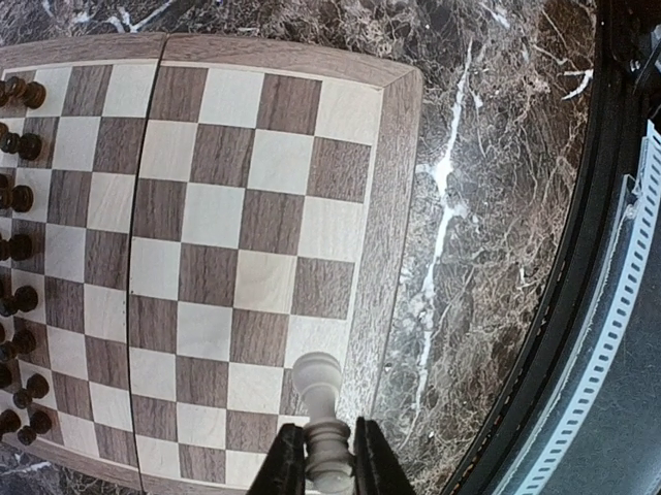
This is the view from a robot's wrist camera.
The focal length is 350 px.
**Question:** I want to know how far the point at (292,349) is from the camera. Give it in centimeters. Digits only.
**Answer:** 18.2

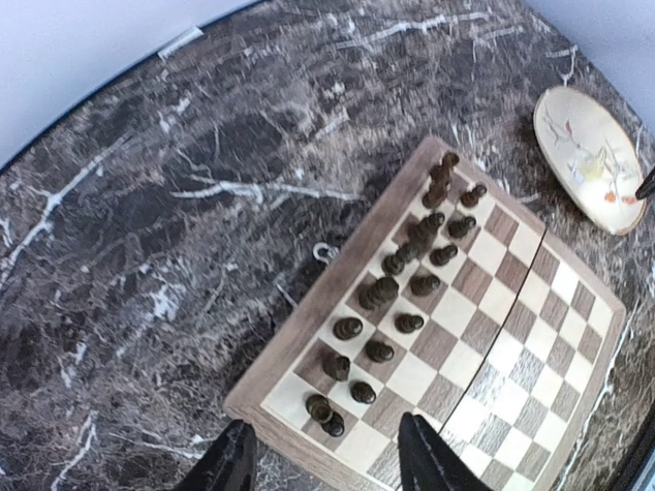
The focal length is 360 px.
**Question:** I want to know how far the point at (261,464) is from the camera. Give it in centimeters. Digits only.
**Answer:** 23.6

